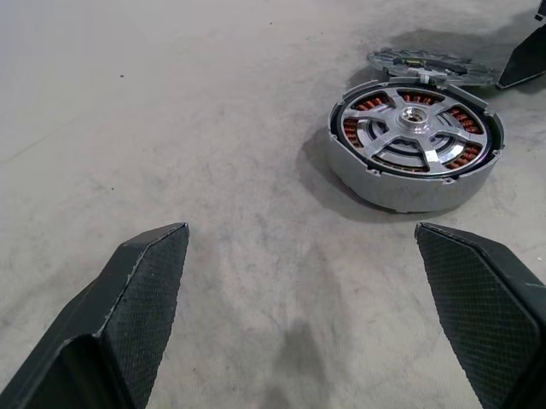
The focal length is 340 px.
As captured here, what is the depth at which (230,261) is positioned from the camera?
0.179 m

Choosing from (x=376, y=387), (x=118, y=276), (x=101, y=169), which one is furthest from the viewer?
(x=101, y=169)

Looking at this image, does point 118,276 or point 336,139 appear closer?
point 118,276

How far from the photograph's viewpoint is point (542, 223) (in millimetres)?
172

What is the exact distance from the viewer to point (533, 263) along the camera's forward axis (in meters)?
0.158

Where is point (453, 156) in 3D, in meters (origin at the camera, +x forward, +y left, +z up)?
(0.177, -0.096, 0.026)

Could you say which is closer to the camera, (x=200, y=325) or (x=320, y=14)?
(x=200, y=325)

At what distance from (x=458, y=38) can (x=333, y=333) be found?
297 mm

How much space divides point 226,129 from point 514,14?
308 millimetres

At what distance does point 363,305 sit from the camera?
155 mm

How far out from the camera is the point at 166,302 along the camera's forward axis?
0.278 ft

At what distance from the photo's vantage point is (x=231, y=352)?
0.148 m

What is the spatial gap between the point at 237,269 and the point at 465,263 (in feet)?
0.385

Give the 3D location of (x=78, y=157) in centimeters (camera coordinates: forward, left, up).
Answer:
(25.3, 14.8, 3.7)

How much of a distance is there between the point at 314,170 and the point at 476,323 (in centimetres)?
15.0

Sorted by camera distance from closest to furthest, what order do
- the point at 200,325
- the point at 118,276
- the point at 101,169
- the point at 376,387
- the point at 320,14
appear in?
the point at 118,276 < the point at 376,387 < the point at 200,325 < the point at 101,169 < the point at 320,14

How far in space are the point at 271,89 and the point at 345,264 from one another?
0.173m

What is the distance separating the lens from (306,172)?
21.4 cm

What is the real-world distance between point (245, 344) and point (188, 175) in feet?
0.392

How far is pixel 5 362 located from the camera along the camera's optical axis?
157mm

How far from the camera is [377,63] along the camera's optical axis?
10.31 inches

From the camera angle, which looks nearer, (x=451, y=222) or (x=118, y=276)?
(x=118, y=276)

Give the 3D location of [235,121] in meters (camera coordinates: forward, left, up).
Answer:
(0.257, 0.029, 0.064)
